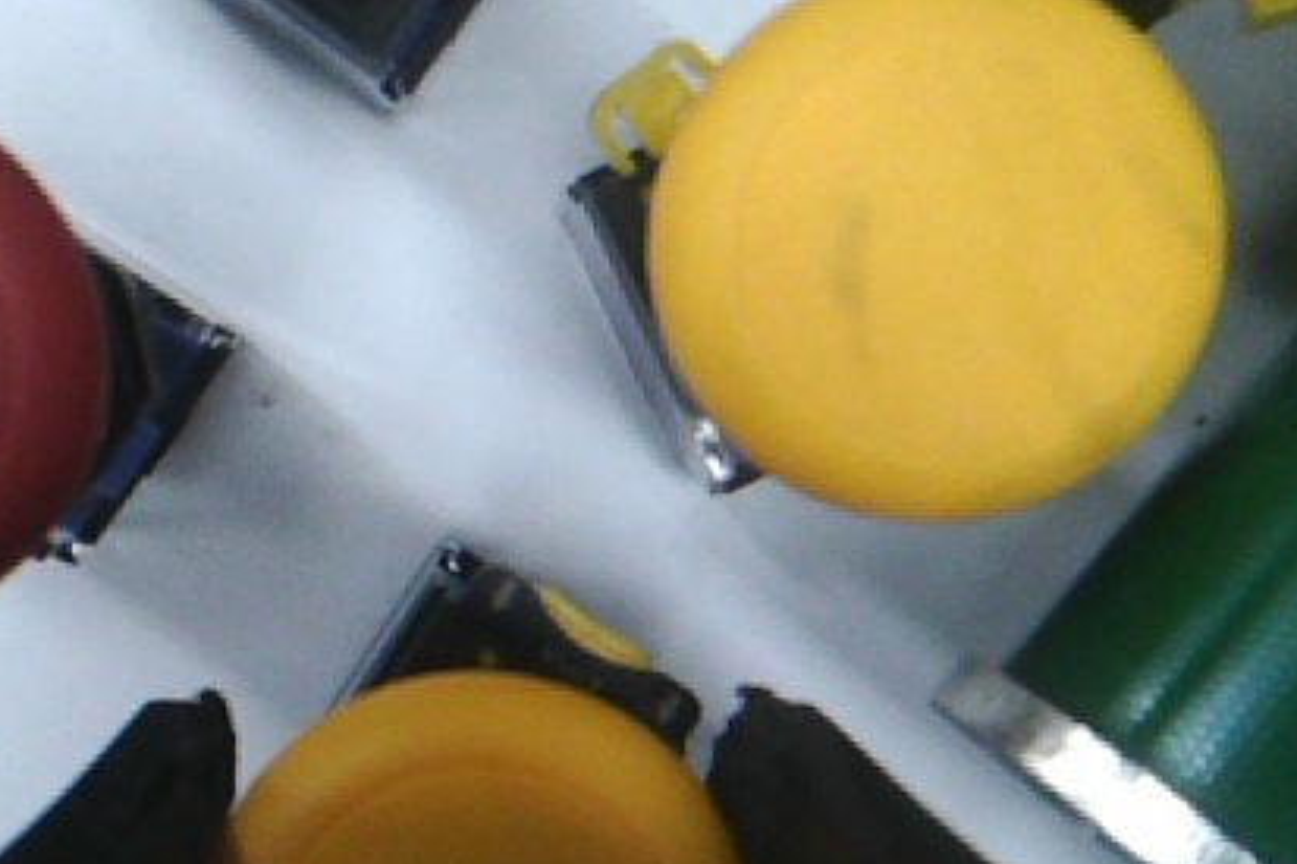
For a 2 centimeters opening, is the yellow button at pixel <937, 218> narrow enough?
No.

